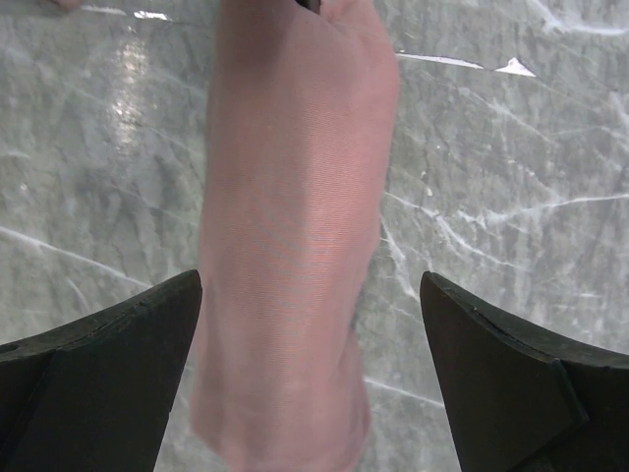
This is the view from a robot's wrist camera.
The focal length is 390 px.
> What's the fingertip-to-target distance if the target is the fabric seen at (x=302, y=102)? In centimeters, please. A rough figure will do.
About 7 cm
